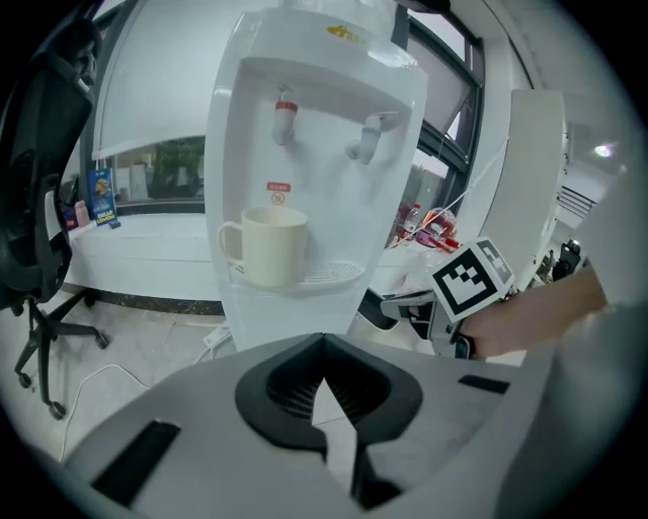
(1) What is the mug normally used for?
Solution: It is used for holding drinks.
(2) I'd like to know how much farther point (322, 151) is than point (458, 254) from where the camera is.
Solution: I'd say 6.5 centimeters.
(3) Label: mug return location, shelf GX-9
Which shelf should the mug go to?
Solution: Shelf GX-9
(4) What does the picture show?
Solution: A wide-angle view of a white water dispenser with a cream mug on its tray, with a gripper in front, an office chair to the left and a person's arm to the right.
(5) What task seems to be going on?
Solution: Placing or picking up a mug at a water dispenser
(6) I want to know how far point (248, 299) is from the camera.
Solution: Roughly 25.6 centimeters from the viewpoint.
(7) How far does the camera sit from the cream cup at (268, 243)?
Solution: I'd say 16.0 centimeters.
